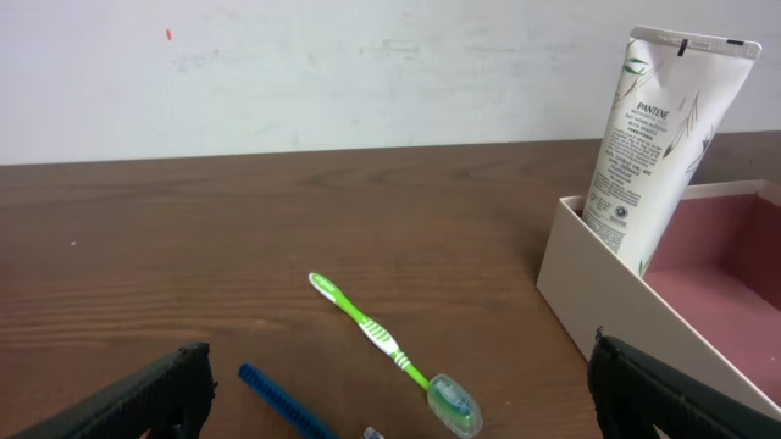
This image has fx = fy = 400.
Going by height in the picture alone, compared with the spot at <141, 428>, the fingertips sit higher.
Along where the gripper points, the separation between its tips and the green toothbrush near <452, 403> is 9.3 centimeters.
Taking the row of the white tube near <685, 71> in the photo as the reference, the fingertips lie below it.
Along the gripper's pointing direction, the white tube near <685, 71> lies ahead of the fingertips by 15.1 centimeters.
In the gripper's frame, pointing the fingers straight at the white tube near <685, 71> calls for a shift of 15.5 centimeters to the right and 5.2 centimeters up.
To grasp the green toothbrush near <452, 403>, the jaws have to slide right.
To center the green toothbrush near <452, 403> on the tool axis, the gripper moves 3.6 centimeters to the right and 13.0 centimeters down.
